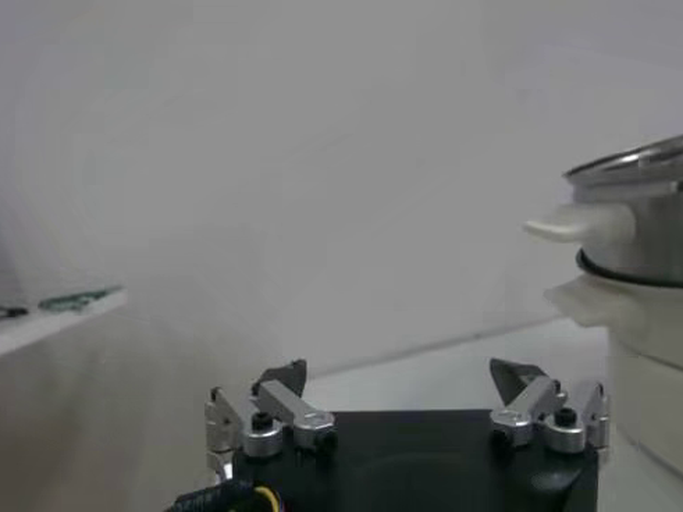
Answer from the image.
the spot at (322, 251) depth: 66.4cm.
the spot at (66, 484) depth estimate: 76.6cm.
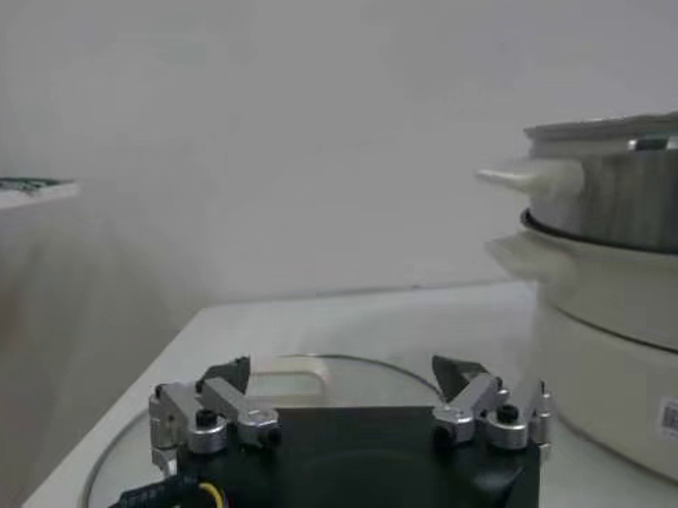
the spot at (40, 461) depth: 79.0cm.
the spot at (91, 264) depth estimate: 69.4cm.
